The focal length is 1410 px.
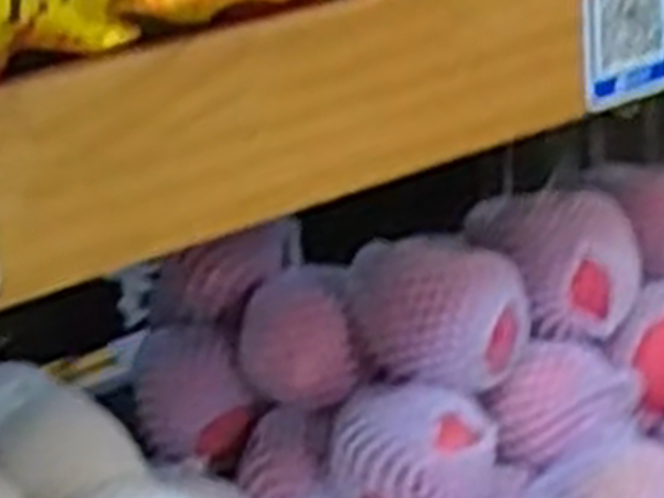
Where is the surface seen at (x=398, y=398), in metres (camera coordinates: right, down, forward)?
(0.039, 0.088, 0.835)

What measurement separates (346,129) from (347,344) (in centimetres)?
19.8

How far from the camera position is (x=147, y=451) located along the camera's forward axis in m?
0.91

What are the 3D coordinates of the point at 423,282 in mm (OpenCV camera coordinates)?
(57, 21, 875)

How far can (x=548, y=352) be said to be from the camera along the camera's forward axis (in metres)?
0.88

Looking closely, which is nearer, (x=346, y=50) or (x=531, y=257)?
(x=346, y=50)

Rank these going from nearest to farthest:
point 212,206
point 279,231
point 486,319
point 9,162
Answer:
point 9,162 < point 212,206 < point 486,319 < point 279,231

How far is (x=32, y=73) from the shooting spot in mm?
622

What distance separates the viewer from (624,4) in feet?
2.58

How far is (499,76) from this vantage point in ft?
2.53

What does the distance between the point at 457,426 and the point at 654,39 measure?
0.819 ft

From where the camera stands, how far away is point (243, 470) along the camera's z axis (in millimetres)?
912

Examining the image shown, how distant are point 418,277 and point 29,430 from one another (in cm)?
25.8

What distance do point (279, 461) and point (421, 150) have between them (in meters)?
0.24

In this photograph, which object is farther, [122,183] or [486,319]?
[486,319]

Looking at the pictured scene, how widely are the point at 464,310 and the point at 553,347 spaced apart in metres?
0.07

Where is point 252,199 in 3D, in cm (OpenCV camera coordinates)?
(-4.1, -2.5, 72.3)

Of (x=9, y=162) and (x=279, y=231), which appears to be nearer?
(x=9, y=162)

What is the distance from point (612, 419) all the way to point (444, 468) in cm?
13.0

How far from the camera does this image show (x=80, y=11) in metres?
0.64

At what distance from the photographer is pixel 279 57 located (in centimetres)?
69.6

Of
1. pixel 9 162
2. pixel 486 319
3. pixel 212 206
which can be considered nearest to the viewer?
pixel 9 162

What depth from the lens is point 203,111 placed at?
0.68 meters
